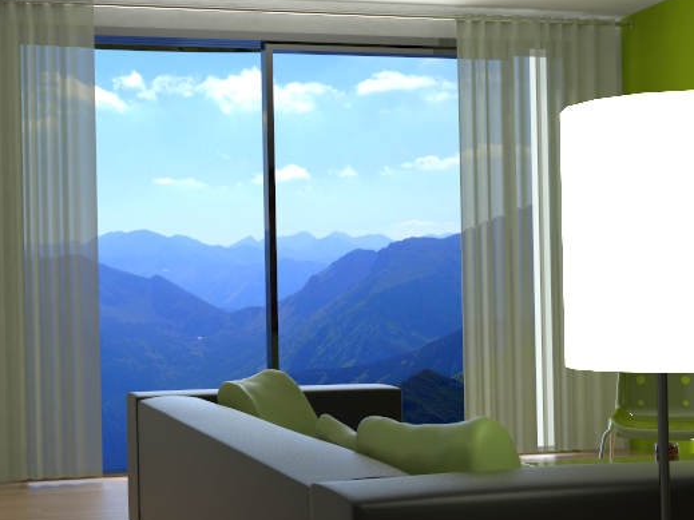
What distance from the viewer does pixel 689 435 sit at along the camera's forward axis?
4.82 m

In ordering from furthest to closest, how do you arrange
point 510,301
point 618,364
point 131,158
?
point 131,158 > point 510,301 > point 618,364

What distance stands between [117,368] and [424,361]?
3.34 metres

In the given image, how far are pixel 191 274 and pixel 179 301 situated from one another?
0.32 metres

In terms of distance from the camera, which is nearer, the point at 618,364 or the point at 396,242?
the point at 618,364

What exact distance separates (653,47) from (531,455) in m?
2.50

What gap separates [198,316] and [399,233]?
7.79 ft

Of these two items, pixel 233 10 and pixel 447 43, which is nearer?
pixel 233 10

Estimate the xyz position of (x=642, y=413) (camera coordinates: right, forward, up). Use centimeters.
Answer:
(127, 527, -67)

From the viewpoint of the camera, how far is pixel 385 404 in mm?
4442

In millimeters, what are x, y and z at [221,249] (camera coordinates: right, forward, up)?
(-1379, 12949, 118)

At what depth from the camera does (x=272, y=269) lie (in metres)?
6.77

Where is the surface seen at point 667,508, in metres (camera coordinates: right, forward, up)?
(0.48, 1.84, -0.38)

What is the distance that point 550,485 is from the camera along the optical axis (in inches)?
82.1

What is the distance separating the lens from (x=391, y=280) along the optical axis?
13092 millimetres

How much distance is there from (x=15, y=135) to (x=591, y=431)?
3778mm

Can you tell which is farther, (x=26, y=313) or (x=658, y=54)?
(x=658, y=54)

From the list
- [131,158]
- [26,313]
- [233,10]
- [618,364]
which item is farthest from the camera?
[131,158]

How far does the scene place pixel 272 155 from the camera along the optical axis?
6792 millimetres

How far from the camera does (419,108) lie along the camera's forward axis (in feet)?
43.0

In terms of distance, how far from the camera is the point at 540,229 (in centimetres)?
712

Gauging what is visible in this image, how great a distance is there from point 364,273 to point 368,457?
34.8ft

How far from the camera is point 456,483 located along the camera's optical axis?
2.10 metres
